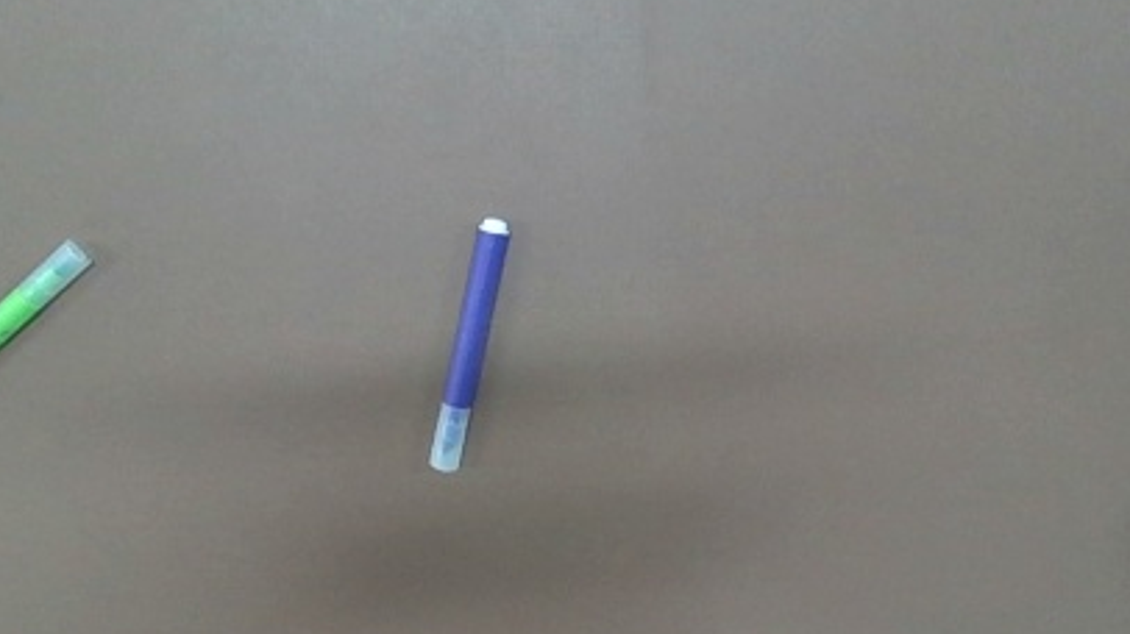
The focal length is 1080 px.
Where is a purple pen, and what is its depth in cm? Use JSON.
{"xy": [491, 240], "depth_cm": 53.0}
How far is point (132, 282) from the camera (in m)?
0.540
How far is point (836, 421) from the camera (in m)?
0.568
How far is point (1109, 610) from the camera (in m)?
0.600
